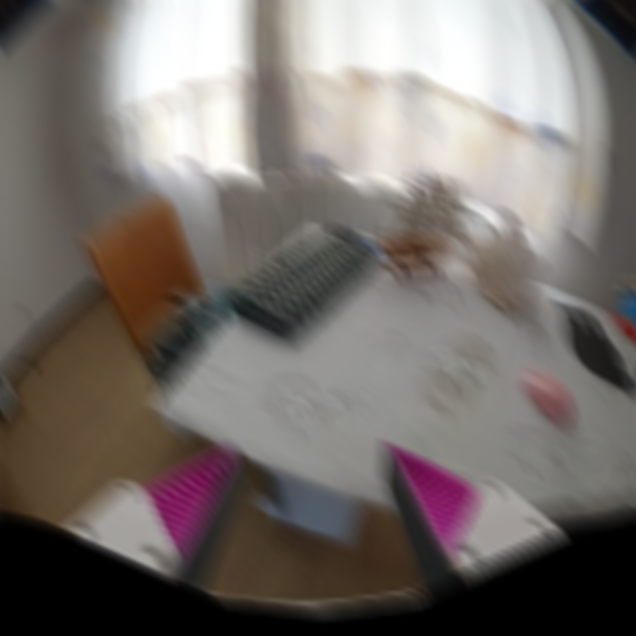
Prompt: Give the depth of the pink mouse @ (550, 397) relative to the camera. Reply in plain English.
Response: By my estimate, the pink mouse @ (550, 397) is 36.1 centimetres from the camera.

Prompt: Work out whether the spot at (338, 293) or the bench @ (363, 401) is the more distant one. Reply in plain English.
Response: Between the spot at (338, 293) and the bench @ (363, 401), the object deeper in the scene is the spot at (338, 293).

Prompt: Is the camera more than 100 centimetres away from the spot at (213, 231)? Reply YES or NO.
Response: YES

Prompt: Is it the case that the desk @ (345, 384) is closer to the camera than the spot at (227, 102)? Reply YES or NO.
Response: YES

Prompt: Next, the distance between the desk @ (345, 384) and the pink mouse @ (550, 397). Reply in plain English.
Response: The Euclidean distance from the desk @ (345, 384) to the pink mouse @ (550, 397) measures 33.7 centimetres.

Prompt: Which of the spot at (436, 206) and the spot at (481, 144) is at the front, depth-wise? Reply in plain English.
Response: Of the spot at (436, 206) and the spot at (481, 144), nearest the camera position is the spot at (436, 206).

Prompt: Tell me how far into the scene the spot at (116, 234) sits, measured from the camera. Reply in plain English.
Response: The estimated depth of the spot at (116, 234) from the camera is 68.0 centimetres.

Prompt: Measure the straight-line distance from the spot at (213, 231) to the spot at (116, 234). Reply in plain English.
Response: The estimated distance from the spot at (116, 234) to the spot at (213, 231) is 66.7 centimetres.

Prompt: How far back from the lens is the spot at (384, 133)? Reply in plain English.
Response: The spot at (384, 133) sits 75.6 centimetres from the camera.

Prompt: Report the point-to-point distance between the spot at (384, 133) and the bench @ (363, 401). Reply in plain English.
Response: The estimated distance from the bench @ (363, 401) to the spot at (384, 133) is 75.6 centimetres.

